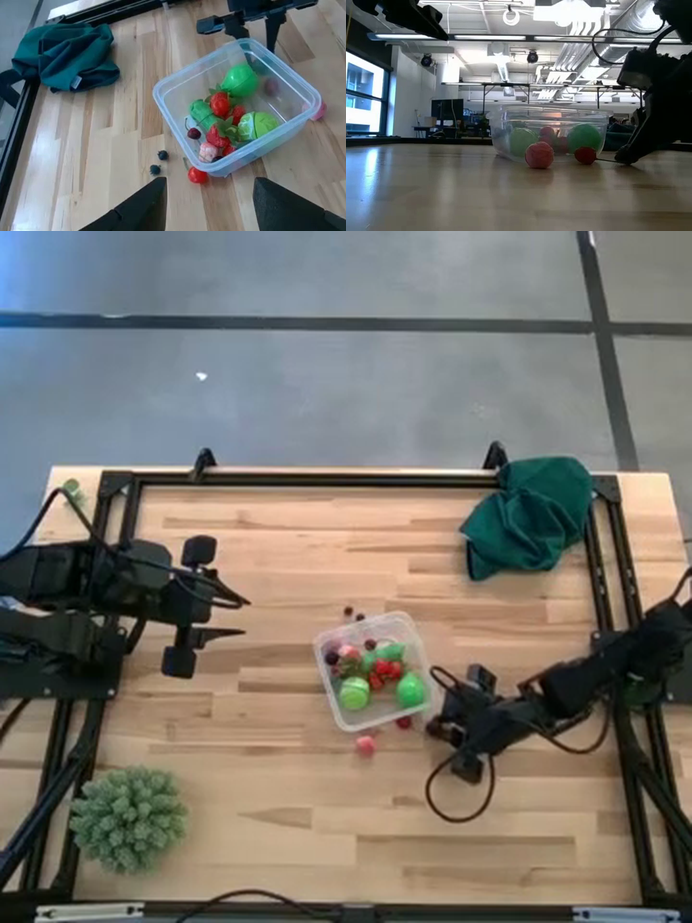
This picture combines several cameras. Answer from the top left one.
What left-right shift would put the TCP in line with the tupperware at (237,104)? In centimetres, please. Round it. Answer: 6 cm to the right.
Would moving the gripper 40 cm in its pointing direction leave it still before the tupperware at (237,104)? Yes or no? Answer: No.
